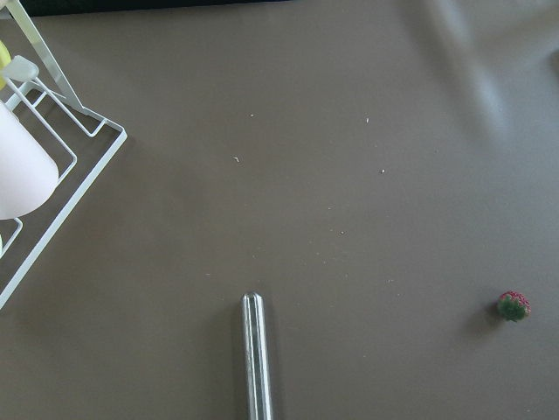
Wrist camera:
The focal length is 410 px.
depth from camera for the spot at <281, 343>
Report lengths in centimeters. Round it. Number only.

41

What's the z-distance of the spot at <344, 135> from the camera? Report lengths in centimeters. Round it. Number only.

51

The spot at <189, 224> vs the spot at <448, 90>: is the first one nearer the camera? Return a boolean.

true

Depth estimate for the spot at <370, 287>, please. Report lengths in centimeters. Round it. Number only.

45

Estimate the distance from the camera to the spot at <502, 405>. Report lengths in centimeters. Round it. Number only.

42

